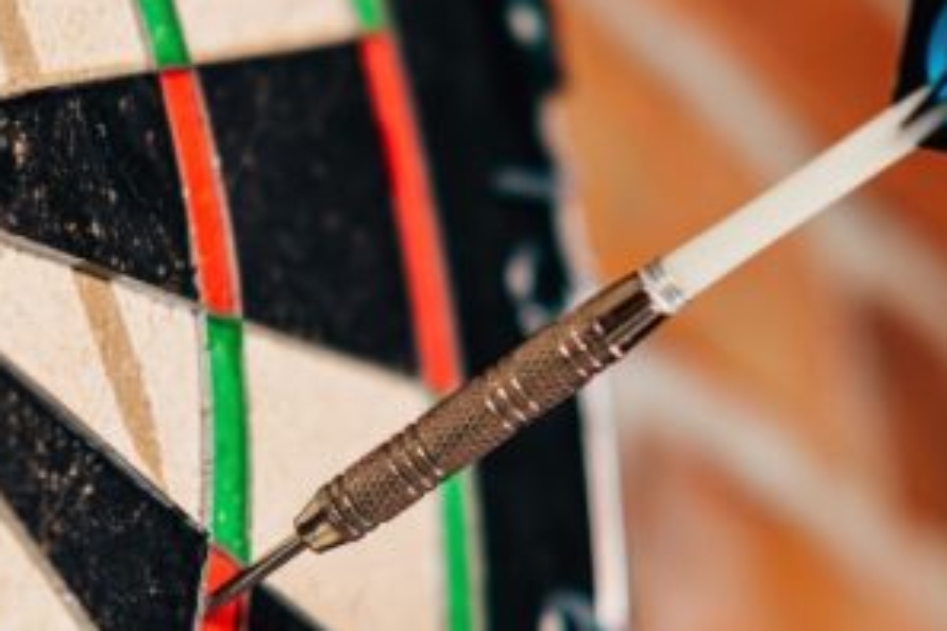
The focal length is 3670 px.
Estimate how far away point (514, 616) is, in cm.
45.3
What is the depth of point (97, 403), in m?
0.38
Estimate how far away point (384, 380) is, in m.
0.43
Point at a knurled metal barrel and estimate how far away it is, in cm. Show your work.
Position in the image: (479, 415)
Endpoints: (304, 540), (648, 297)
Size in the image = √((648 − 304)² + (540 − 297)²) = 421 px
Real size ≈ 4.2 cm
Distance = focal length × real size ÷ size in the image = 3670 × 4.2 ÷ 421 = 36.6 cm
